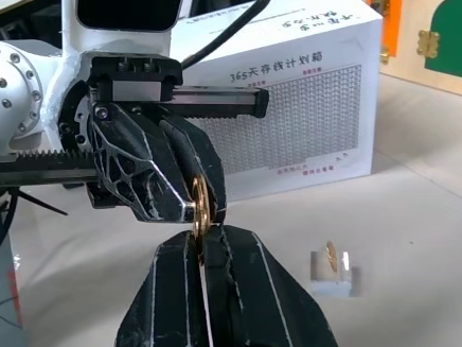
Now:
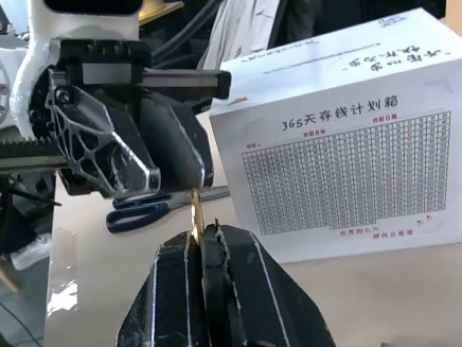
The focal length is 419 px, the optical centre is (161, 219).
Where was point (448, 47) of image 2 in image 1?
[358, 12]
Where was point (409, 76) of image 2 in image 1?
[330, 36]
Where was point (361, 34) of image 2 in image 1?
[289, 0]
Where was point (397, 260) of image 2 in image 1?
[321, 193]
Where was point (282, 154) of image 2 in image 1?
hidden
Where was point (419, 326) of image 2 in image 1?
[340, 241]
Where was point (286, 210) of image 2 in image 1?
[233, 153]
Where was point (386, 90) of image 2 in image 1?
[313, 47]
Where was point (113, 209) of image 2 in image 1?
hidden
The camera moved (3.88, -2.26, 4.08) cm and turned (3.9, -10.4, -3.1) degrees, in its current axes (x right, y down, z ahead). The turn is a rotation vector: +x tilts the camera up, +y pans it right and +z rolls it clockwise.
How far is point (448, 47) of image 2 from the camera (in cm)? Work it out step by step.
Match in image 1: (358, 12)
Lens distortion: too large to triangulate
Depth ≈ 25.6 cm
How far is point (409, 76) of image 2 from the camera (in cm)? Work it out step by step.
Match in image 1: (330, 36)
Lens distortion: small
Corrected for the turn = (330, 36) rotated by (-3.9, 10.4, 3.1) degrees = (430, 65)
Parallax in x = 430 - 409 = 21 px
Pixels from centre = 430 - 161 = 269 px
Depth = (focal length * move right - pixels from centre * move ahead) / parallax = (419 * 3.88 - 269 * 4.08) / 21 = (1625.72 - 1097.52) / 21 = 528.2 / 21 = 25.2 cm
